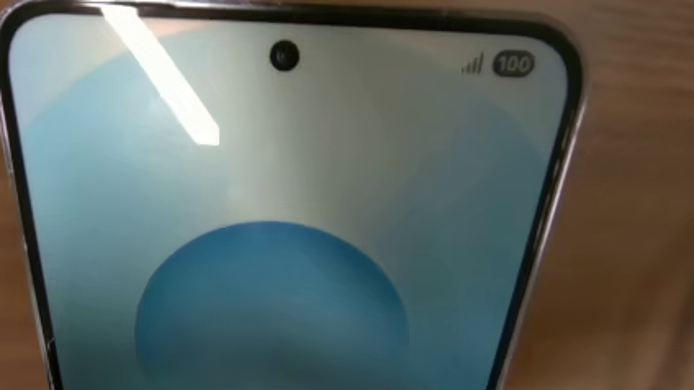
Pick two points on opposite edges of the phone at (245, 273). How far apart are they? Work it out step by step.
Real size ≈ 7.2 cm
Edges: (30, 273), (531, 273)
Size in pixels = 531 - 30 = 501 px
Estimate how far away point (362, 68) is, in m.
0.064
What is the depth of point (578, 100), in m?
0.066
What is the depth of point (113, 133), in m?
0.068
